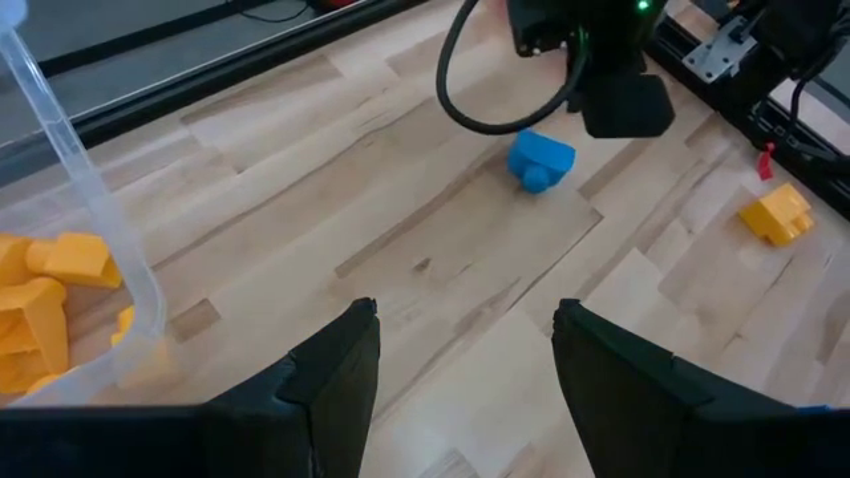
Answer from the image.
In a top-bottom mirrored copy of this photo, which side shows the orange block seen at (16, 274), right or left?
left
If the yellow plastic block seen at (777, 218) and the orange block seen at (16, 274) were packed in a box in reverse order from how the photo shows them, which side would the yellow plastic block seen at (777, 218) be on, left or right?
left
Someone named the side of the yellow plastic block seen at (777, 218) that the small blue block seen at (541, 158) is on and got it right. Which side did they name, right or left?
left
If rows were numbered upward starting from the bottom edge, which of the small blue block seen at (541, 158) or the orange block seen at (16, 274) would be in a higher-numbered row?
the small blue block
